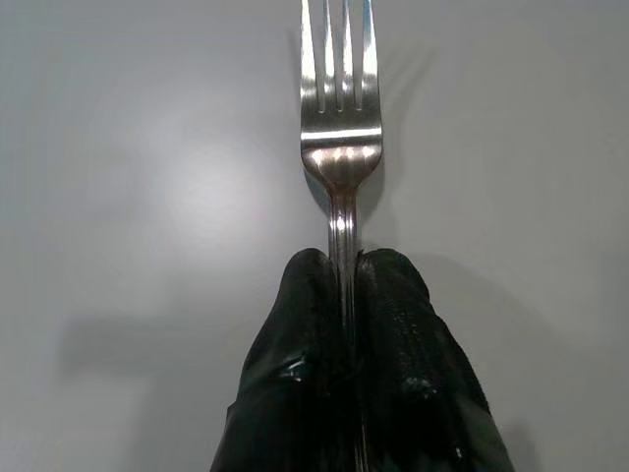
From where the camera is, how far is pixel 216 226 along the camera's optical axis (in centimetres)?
12.0

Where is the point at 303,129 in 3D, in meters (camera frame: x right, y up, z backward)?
(-0.003, 0.029, -0.112)

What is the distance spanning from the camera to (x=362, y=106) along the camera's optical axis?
0.372ft

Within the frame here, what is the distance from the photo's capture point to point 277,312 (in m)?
0.078

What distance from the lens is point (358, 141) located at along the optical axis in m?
0.111

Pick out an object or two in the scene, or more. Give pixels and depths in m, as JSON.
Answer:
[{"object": "fork", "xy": [340, 117], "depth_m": 0.113}]

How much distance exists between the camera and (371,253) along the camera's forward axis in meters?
0.097

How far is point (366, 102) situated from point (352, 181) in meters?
0.024

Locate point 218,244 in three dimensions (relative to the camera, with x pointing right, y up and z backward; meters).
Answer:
(-0.028, -0.003, -0.119)

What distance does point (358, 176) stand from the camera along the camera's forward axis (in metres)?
0.110

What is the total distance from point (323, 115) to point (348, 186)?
0.86 inches

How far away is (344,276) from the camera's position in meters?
0.101

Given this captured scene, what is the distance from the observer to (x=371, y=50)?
0.377 ft
